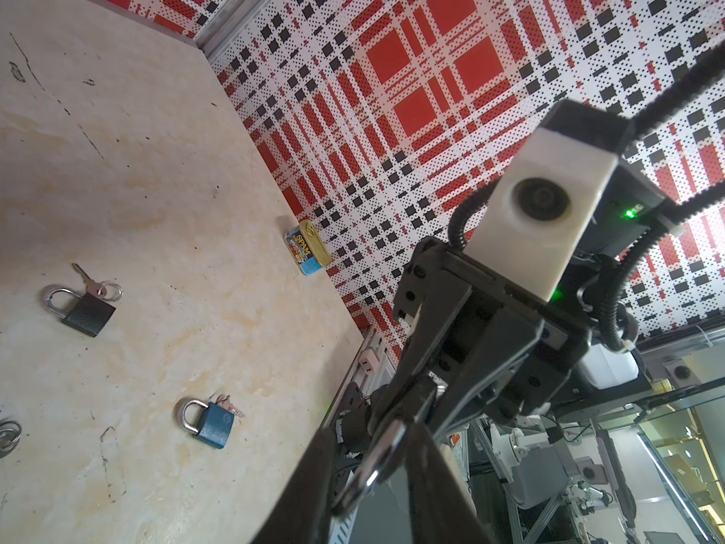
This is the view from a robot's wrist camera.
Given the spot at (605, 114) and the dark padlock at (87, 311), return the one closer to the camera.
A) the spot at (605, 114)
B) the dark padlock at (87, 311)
A
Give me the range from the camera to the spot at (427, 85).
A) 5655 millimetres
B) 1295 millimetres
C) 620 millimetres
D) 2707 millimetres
C
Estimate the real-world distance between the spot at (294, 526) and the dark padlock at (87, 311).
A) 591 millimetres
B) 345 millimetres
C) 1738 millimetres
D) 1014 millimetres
B
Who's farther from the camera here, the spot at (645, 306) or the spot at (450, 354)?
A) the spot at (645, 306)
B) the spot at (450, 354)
A
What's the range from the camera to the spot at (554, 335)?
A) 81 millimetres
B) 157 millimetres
B
